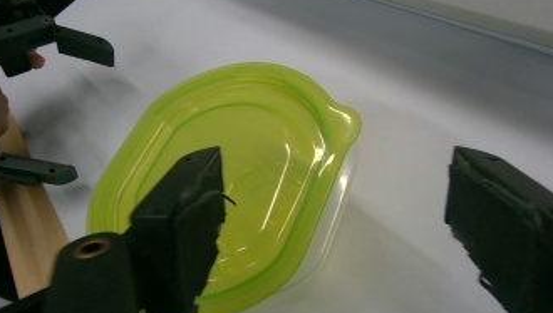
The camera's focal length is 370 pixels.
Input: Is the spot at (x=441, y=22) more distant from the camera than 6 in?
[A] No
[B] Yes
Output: B
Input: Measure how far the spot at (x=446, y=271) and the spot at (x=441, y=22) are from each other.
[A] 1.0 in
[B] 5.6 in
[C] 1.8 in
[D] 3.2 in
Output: B
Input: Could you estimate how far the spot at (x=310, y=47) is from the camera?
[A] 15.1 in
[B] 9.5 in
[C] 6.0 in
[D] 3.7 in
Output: B
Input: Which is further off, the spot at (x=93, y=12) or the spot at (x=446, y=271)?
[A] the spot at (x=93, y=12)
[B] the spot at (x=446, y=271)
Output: A
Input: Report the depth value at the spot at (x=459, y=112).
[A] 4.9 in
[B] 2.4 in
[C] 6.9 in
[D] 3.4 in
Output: C
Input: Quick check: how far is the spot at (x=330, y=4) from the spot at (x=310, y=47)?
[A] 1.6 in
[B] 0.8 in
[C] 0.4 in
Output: A
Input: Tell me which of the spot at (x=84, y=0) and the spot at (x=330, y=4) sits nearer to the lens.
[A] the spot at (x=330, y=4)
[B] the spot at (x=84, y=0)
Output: A
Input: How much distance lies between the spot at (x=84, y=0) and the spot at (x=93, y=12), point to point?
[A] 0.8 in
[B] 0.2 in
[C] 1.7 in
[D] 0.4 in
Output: C
